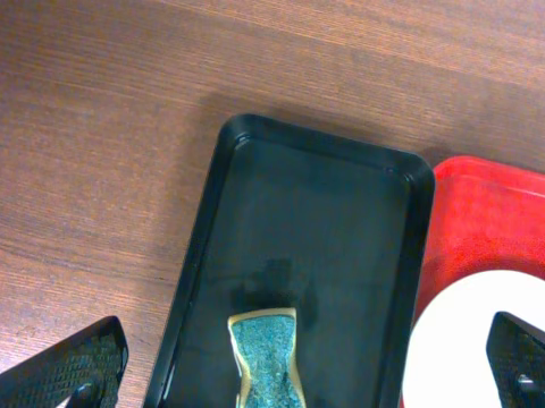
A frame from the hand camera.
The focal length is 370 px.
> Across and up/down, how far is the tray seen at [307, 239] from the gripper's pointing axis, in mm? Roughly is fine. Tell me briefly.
The gripper should go 3 millimetres left and 104 millimetres down.
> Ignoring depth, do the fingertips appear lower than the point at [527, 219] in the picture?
Yes.
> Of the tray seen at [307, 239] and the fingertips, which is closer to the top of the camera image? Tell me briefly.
The tray seen at [307, 239] is nearer the top of the camera image than the fingertips.
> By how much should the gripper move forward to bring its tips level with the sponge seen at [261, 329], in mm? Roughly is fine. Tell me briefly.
Roughly 147 millimetres.
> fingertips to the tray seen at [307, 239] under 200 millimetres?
no
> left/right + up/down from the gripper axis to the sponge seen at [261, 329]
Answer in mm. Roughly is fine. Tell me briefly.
Move the gripper 38 millimetres left and 144 millimetres down.
